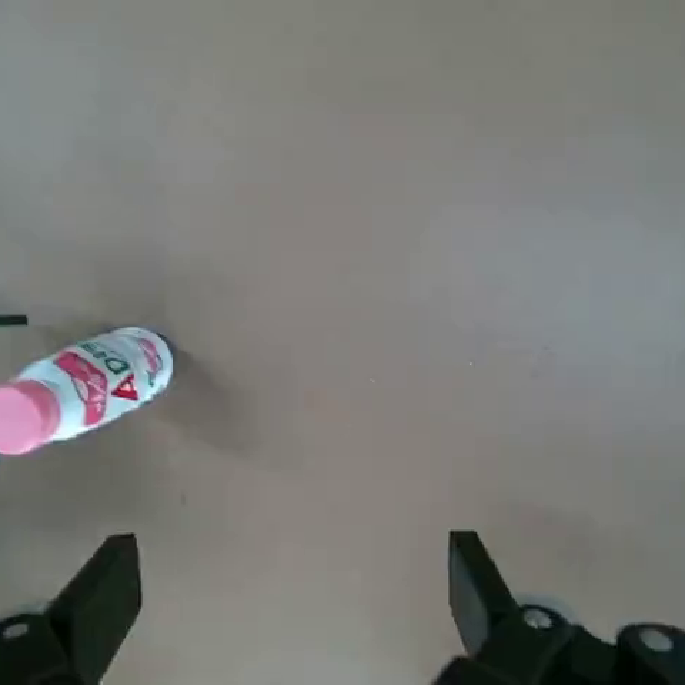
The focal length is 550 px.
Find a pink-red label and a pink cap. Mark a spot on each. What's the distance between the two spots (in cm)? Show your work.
Pink-red label: at (90, 384), depth: about 34.3 cm
Pink cap: at (17, 414), depth: about 30.0 cm
Gap across the image: about 2.5 cm
Depth gap = 34.3 - 30.0 = 4.3 cm
Straight-line distance = sqrt(gap across the image^2 + depth gap^2) = sqrt(2.5^2 + 4.3^2) = 5.0 cm
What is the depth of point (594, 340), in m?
0.487
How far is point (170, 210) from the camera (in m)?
0.483
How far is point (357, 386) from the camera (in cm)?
49.8
